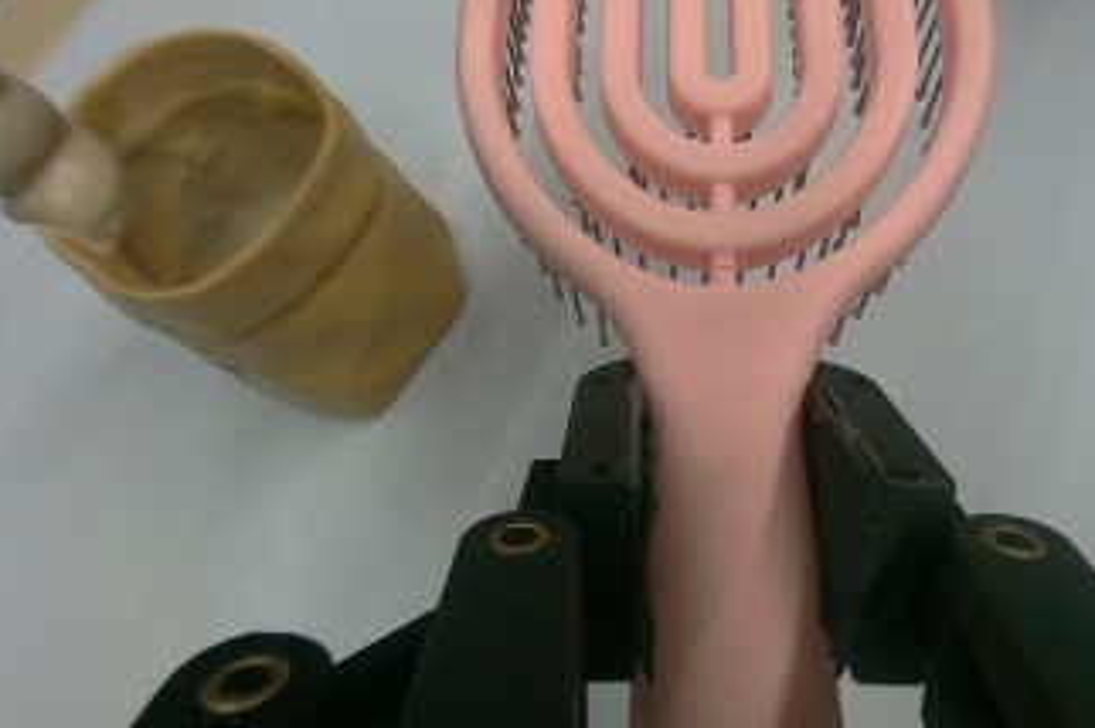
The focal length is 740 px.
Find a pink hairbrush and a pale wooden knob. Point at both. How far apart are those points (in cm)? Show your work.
Pink hairbrush: at (726, 188), depth ~ 8.8 cm
Pale wooden knob: at (11, 141), depth ~ 14.7 cm
Offset across the image ~ 14.0 cm
Depth offset = 14.7 - 8.8 = 5.9 cm
Distance = sqrt(offset across the image**2 + depth offset**2) = sqrt(14.0**2 + 5.9**2) = 15.2 cm
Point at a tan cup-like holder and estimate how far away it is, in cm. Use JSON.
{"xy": [256, 290], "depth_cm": 15.5}
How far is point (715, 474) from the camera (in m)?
0.077
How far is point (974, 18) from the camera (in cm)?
8.6
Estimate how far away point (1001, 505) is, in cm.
18.3
